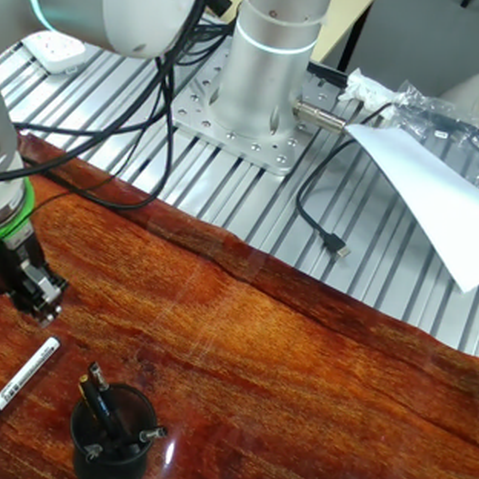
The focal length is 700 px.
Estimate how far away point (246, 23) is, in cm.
101.6
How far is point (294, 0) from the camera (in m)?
0.949
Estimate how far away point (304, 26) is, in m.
0.985
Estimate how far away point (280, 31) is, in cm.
98.8
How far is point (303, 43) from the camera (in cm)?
101.2
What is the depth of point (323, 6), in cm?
97.5
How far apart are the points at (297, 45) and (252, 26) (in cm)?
7.0
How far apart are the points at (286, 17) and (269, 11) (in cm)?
2.5
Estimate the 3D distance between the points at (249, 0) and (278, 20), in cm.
5.4
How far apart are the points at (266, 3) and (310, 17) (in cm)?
6.6
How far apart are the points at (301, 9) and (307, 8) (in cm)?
0.9
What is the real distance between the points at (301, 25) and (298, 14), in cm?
2.0
